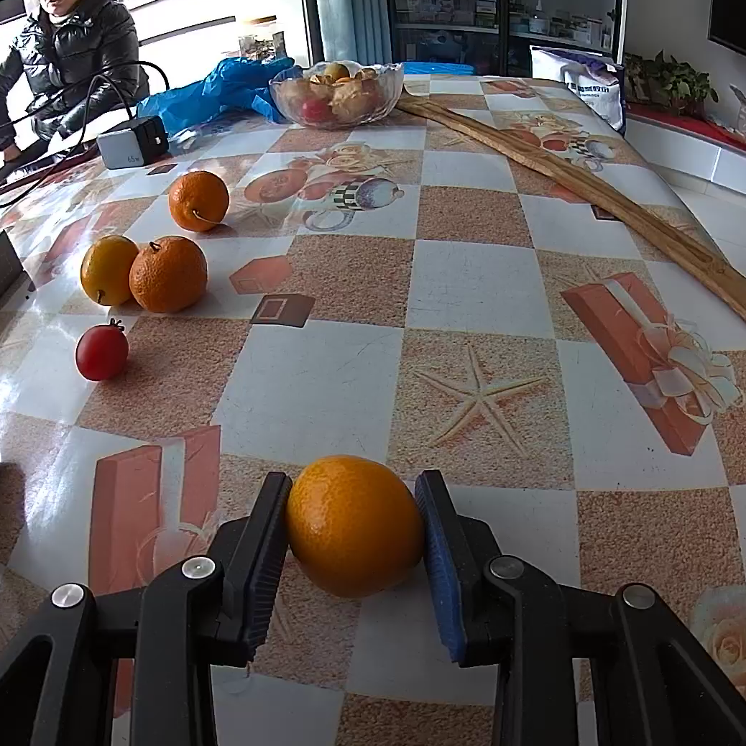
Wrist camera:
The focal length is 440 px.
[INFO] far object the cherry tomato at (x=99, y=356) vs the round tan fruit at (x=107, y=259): The round tan fruit
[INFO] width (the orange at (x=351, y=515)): 3.1 cm
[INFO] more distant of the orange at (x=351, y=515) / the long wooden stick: The long wooden stick
